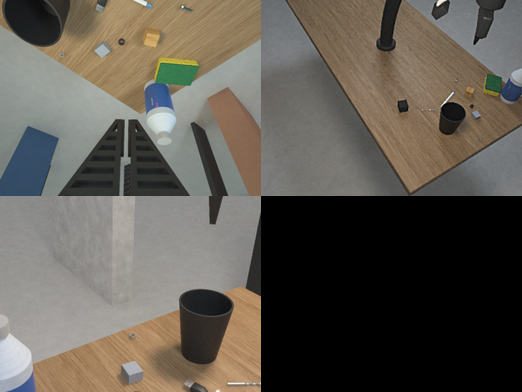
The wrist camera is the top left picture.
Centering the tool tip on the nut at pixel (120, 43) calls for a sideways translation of 2.0 cm to the left.
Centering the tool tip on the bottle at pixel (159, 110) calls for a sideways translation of 6.6 cm to the right.
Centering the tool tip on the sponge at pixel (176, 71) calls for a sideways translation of 10.8 cm to the right.
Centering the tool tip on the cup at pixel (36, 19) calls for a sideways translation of 16.1 cm to the left.
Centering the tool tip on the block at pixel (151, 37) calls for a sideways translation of 4.4 cm to the right.
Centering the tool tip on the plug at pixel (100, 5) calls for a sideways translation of 5.1 cm to the left.
